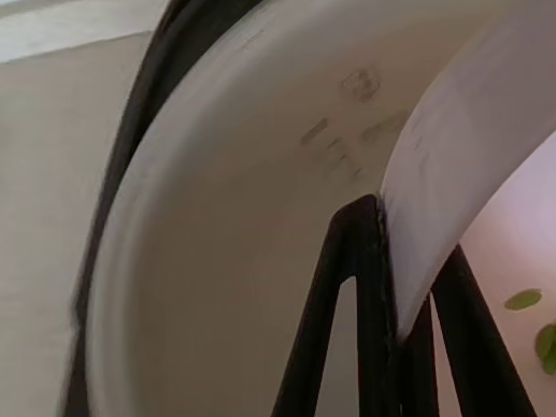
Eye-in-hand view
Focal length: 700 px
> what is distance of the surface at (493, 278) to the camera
16.6 centimetres
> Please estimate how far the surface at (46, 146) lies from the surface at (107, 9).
10.2 centimetres
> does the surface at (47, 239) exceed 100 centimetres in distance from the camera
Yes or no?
no
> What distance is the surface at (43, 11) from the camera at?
47.2 centimetres
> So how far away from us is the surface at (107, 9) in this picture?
46.8 centimetres
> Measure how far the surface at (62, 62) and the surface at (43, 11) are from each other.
4.1 centimetres
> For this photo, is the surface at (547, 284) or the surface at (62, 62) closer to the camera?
the surface at (547, 284)
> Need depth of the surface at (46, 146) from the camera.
49.1 centimetres
